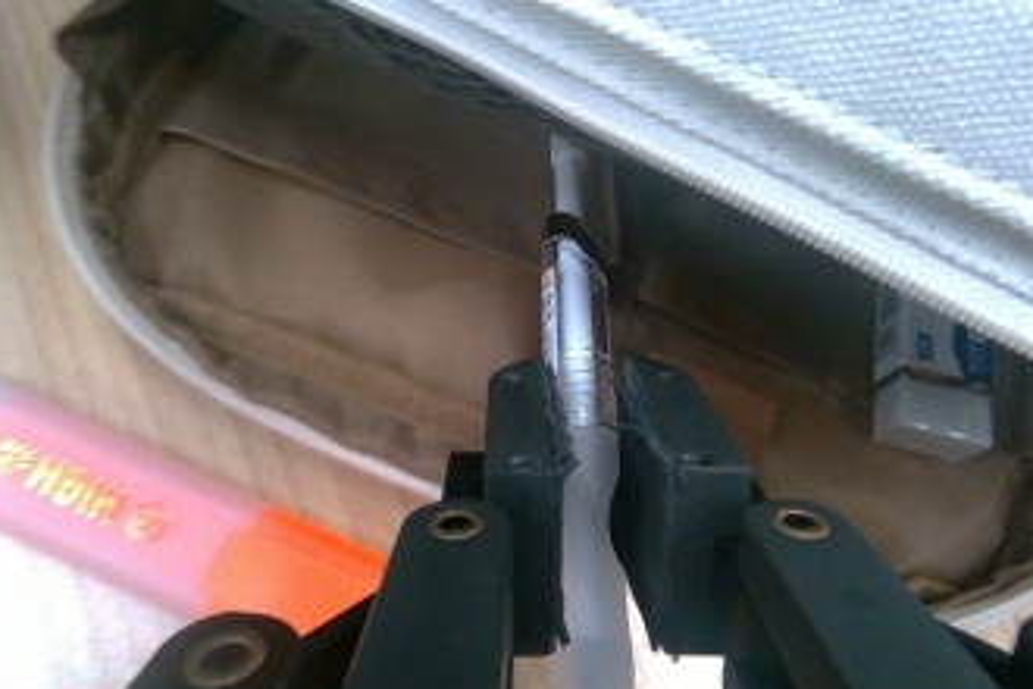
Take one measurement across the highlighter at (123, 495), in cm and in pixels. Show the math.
Actual size ~ 2.4 cm
Endpoints: (91, 568), (145, 448)
Size in pixels = sqrt((145 - 91)**2 + (568 - 448)**2) = 132 px
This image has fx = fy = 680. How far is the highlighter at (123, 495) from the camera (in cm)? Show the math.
Depth = focal length * actual size / size in pixels = 680 * 2.4 / 132 = 12.4 cm
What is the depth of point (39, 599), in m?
0.13
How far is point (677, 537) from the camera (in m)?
0.07
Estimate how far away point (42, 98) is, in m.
0.17
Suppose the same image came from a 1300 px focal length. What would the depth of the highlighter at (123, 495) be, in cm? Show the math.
Depth = focal length * actual size / size in pixels = 1300 * 2.4 / 132 = 23.6 cm
